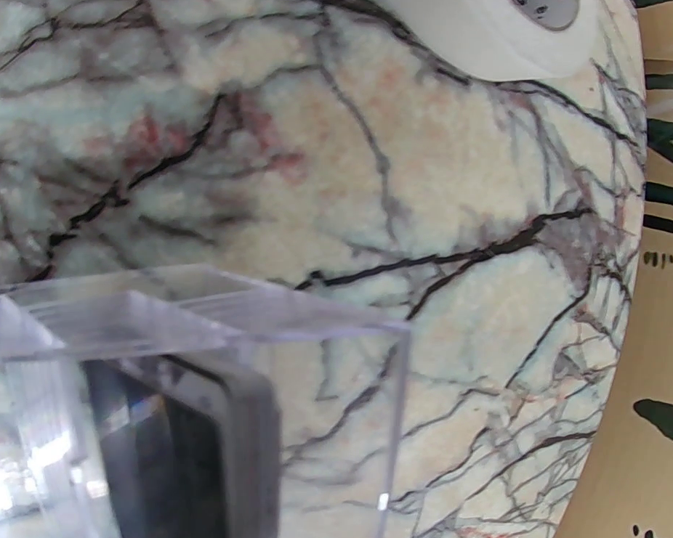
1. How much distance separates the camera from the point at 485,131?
19.1 centimetres
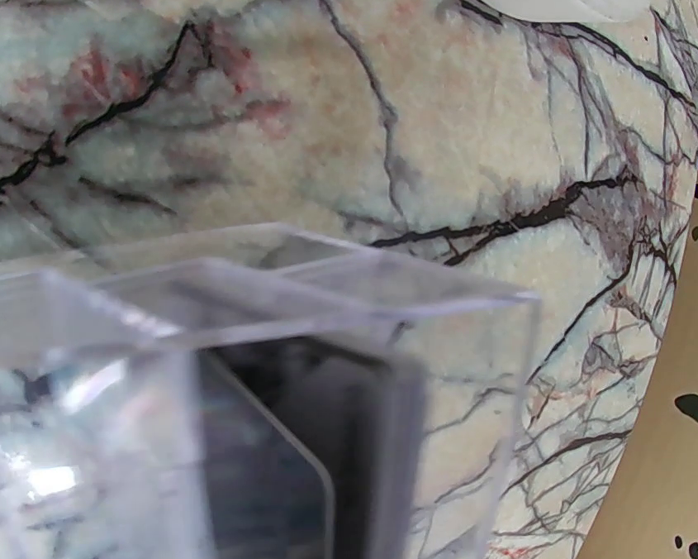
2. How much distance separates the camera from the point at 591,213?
22.0 centimetres
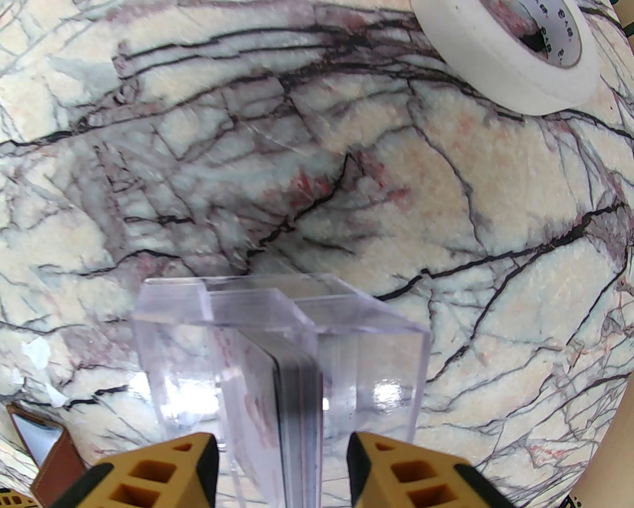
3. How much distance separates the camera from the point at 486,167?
13.6 centimetres
